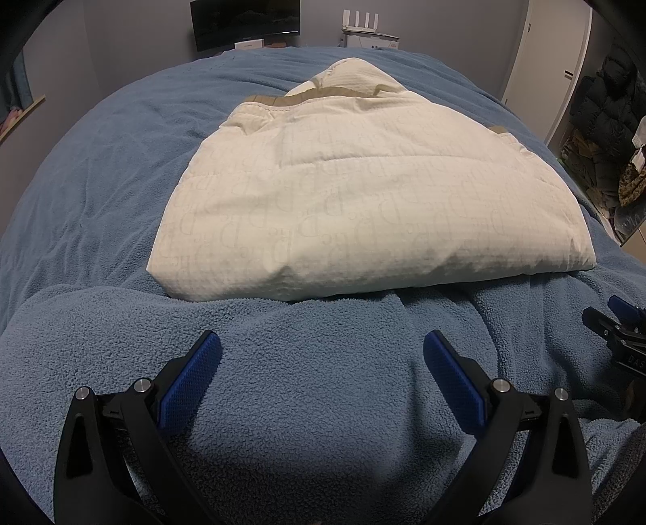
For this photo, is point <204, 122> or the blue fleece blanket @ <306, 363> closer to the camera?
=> Point <204, 122> and the blue fleece blanket @ <306, 363> differ in depth, and the closer of them is the blue fleece blanket @ <306, 363>.
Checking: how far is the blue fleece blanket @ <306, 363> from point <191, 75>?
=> The distance separating the blue fleece blanket @ <306, 363> and point <191, 75> is roughly 0.841 meters.
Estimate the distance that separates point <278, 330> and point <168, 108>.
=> Point <278, 330> and point <168, 108> sit about 0.537 meters from each other.
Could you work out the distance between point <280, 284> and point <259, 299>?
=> The straight-line distance between point <280, 284> and point <259, 299> is 0.017 meters.
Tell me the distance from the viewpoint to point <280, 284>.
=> From where the picture was taken, point <280, 284> is about 0.136 meters away.
